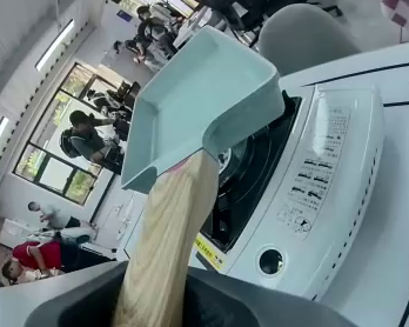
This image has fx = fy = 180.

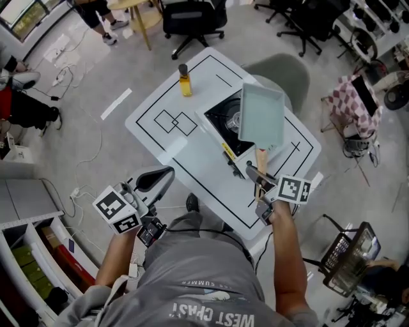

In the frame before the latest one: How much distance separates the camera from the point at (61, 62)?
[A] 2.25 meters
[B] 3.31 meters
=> [B]
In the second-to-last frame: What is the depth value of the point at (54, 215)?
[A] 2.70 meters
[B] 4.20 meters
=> [A]
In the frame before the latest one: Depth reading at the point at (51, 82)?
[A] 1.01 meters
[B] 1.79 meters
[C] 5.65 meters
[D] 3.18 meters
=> [D]
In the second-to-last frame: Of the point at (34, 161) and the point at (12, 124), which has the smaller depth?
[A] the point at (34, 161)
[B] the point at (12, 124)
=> [B]
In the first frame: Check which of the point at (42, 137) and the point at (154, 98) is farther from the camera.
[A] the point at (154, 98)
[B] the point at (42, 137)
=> [B]
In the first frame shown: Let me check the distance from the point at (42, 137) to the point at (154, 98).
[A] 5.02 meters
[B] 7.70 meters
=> [A]
